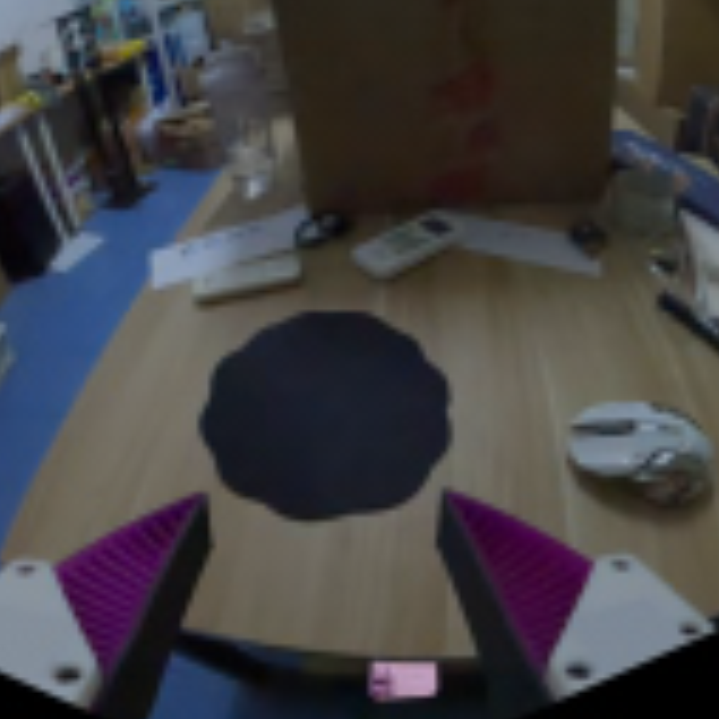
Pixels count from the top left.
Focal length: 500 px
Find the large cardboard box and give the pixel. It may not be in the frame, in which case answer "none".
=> column 438, row 76
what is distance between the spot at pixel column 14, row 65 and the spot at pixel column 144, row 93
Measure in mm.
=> 1034 mm
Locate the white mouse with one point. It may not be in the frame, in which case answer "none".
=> column 636, row 450
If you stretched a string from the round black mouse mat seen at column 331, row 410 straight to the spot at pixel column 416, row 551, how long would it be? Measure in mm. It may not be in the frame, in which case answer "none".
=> 139 mm
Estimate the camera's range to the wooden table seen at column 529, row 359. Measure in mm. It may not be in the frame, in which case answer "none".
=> 420 mm
